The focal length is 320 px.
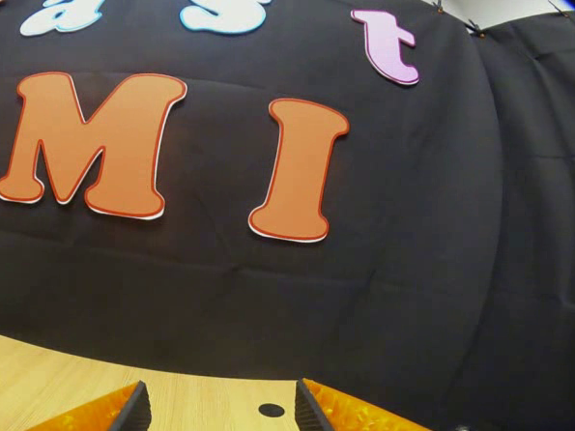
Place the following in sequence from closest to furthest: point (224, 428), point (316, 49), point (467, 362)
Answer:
point (224, 428), point (316, 49), point (467, 362)

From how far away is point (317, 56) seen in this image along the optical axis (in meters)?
0.55

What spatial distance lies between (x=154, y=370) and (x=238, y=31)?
78.3 centimetres

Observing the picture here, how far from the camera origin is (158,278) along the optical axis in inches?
19.76

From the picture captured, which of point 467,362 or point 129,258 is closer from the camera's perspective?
point 129,258

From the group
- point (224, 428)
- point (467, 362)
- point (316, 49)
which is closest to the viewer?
point (224, 428)

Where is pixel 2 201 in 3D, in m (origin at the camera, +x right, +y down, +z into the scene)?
(-0.512, -0.060, 0.418)

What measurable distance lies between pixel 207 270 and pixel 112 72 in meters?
0.44

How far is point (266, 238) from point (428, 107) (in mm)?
477

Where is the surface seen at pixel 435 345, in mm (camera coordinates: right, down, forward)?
(380, 326, 662)

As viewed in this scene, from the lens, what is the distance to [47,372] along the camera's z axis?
0.40 metres

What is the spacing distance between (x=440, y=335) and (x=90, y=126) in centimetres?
88.1

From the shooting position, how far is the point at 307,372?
59.3cm

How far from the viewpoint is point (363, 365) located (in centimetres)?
62.1

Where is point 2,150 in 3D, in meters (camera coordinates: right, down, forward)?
(-0.507, -0.175, 0.411)

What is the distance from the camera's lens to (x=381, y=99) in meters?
0.58

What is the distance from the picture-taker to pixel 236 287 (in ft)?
1.76

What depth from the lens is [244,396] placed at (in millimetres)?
532

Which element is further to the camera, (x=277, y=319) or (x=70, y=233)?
(x=277, y=319)

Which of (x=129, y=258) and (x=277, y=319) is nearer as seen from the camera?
(x=129, y=258)

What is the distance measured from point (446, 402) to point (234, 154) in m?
0.94

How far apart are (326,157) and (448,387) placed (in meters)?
0.77

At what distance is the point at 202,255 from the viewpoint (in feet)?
1.70
